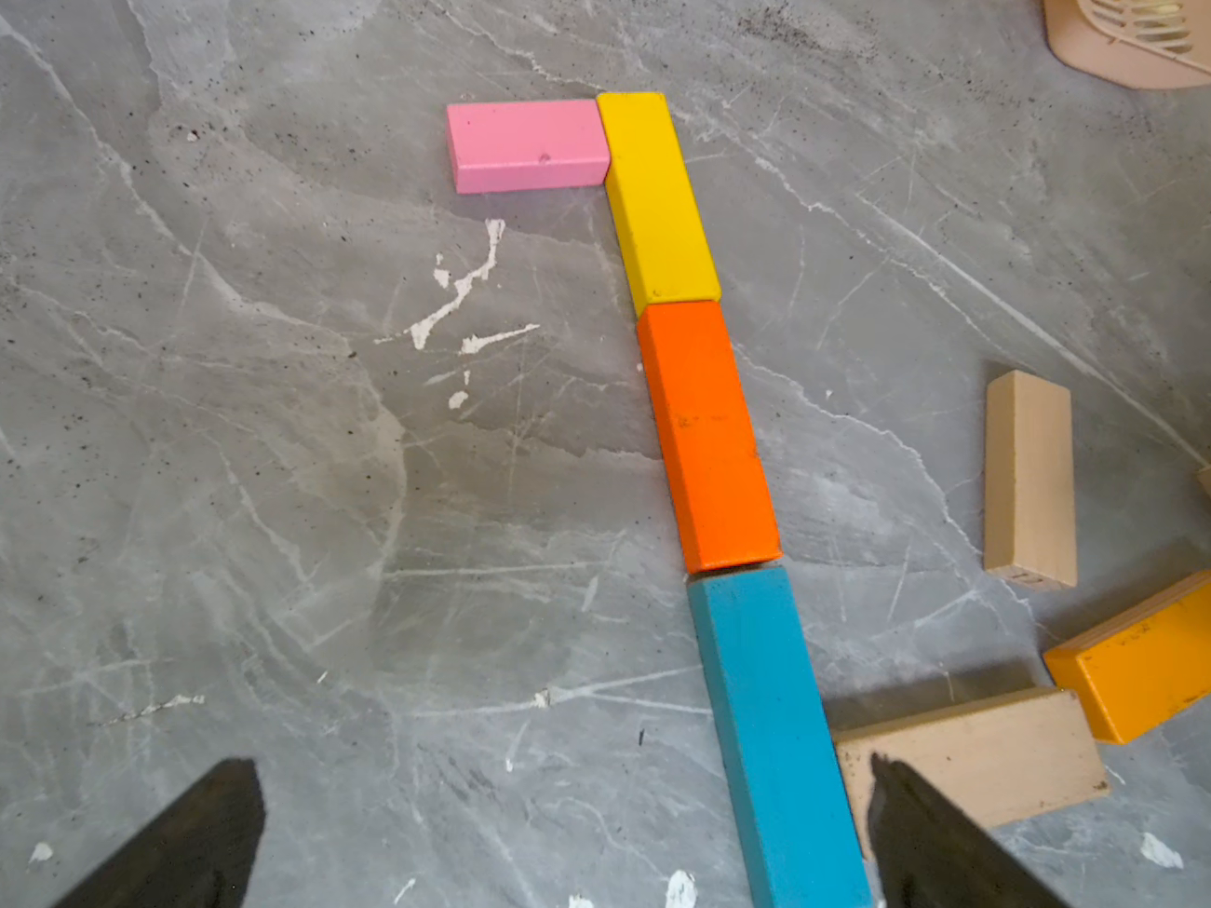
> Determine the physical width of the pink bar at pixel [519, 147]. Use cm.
3cm
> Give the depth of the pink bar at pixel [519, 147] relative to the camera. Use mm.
237mm
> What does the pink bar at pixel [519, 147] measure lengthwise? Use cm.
6cm
